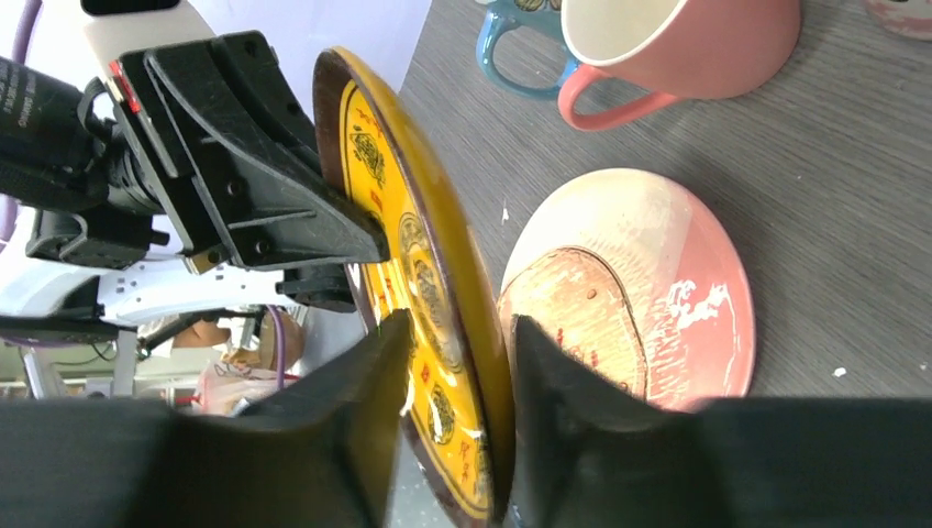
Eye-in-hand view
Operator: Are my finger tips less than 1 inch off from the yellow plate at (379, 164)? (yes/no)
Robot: No.
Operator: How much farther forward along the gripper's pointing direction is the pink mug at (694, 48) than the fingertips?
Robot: ~4.8 inches.
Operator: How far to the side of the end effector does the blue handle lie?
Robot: 0.8 inches to the right.
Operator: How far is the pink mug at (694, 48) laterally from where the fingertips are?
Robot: 4.0 inches to the right.
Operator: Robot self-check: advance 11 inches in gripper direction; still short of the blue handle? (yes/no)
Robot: No.
